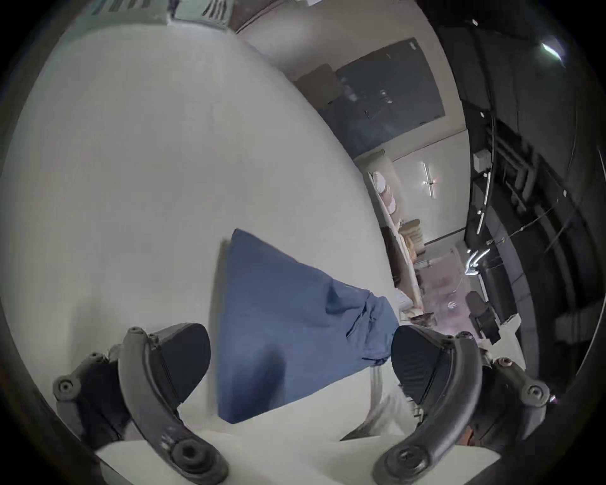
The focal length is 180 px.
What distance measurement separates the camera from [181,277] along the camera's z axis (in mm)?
113

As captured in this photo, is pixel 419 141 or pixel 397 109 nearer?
pixel 397 109

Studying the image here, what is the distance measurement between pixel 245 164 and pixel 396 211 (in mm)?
3614

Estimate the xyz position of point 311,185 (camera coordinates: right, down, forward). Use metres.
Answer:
(0.017, -0.125, 0.382)

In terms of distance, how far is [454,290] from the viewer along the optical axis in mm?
5290

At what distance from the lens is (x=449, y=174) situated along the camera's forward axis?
113.26 inches

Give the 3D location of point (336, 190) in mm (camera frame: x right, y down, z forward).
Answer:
(101, -159, 532)

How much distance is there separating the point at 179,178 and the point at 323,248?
0.249m

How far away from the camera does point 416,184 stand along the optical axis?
126.83 inches

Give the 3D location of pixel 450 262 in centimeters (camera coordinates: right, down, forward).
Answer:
(577.1, 79.1, 550.0)

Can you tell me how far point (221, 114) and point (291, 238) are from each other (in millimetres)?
222

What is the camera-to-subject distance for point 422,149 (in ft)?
8.325

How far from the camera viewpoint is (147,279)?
0.298 ft

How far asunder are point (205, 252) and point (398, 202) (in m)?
3.943

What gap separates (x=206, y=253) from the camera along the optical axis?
0.455ft

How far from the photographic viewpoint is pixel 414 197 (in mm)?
3516

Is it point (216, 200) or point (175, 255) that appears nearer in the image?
point (175, 255)

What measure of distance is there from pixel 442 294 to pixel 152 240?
8271 millimetres

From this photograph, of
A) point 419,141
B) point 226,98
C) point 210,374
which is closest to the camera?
point 210,374

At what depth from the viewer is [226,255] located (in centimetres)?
15.4

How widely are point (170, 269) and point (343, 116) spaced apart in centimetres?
297.8

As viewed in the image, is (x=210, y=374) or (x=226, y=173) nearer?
(x=210, y=374)

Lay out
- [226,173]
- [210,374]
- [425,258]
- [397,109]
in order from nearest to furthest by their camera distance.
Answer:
[210,374] → [226,173] → [397,109] → [425,258]
